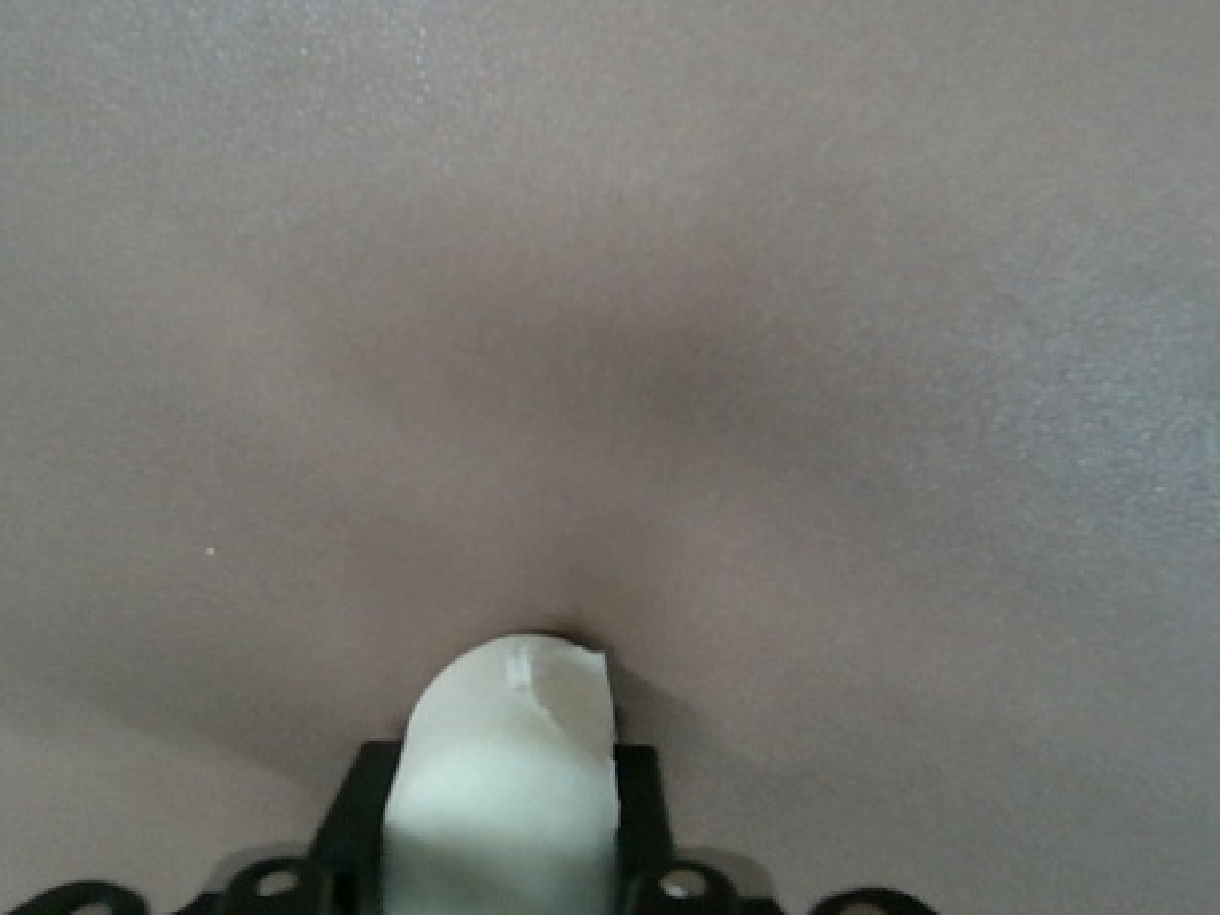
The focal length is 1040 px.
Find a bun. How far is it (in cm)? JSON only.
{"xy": [498, 857], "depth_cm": 12.9}
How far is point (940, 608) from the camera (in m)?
0.156
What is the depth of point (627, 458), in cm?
15.1
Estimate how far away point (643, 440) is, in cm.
15.0
